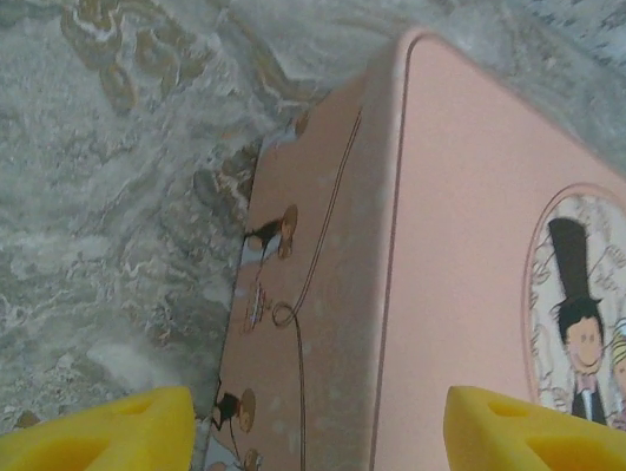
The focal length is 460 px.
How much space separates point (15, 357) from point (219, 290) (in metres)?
0.069

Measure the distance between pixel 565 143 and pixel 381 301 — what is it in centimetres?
11.5

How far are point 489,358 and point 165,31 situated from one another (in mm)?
166

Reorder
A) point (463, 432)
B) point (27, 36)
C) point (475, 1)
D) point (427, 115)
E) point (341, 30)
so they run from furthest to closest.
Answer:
point (475, 1), point (341, 30), point (27, 36), point (427, 115), point (463, 432)

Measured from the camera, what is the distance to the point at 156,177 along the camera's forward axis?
0.557 feet

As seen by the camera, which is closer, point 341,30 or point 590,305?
point 590,305

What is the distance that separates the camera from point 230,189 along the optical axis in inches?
7.36

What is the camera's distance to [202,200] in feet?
0.588

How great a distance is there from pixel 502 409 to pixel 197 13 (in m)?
0.184

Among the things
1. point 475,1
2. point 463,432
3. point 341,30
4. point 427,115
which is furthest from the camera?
point 475,1

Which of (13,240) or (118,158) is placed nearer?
(13,240)

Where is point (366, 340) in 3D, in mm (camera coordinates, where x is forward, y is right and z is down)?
(109, 12, 25)

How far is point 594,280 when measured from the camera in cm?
17.3

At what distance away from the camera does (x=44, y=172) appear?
149 mm

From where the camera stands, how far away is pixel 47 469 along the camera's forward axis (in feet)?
0.224

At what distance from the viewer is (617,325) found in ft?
0.586

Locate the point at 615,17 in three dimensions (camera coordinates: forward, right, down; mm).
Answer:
(410, 270, -195)

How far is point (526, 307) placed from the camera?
0.144m

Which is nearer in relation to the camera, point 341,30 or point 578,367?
point 578,367

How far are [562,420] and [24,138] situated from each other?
0.536 ft

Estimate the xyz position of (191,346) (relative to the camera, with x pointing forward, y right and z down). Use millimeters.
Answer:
(168, -44, 40)

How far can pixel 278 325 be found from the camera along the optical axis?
0.144 m
